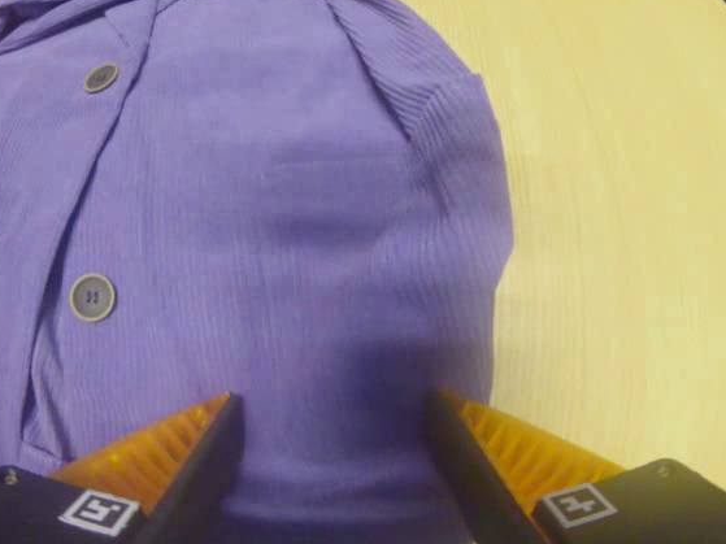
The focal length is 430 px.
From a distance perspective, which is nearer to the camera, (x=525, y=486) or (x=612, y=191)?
(x=525, y=486)

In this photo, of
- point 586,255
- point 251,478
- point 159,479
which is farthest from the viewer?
point 586,255

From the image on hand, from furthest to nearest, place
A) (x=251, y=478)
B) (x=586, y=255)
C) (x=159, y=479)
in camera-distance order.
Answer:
(x=586, y=255)
(x=251, y=478)
(x=159, y=479)

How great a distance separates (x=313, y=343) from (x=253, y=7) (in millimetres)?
211

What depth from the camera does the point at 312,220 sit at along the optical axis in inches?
6.16

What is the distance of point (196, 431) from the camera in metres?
0.115

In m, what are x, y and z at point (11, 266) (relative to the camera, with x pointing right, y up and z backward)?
(-0.163, -0.002, -0.143)

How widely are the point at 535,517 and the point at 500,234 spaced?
10.9 centimetres

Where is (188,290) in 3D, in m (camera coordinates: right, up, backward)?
(-0.066, -0.009, -0.149)

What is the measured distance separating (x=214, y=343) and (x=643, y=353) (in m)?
0.177

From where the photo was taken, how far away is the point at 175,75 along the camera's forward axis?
0.174 metres

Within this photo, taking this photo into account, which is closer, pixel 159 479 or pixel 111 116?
pixel 159 479

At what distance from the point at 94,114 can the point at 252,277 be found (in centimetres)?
13.4

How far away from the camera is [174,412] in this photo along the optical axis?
5.42 inches

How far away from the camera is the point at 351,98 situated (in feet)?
0.565

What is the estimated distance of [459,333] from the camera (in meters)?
0.142

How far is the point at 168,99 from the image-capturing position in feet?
0.562

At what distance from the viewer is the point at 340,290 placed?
15.0 cm

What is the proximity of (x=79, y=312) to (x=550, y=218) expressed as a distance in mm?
203

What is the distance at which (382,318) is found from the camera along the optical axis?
0.145 metres

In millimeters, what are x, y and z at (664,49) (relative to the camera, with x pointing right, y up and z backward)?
(228, 175, -202)

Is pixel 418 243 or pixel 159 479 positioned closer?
pixel 159 479

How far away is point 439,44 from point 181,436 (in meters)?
0.208
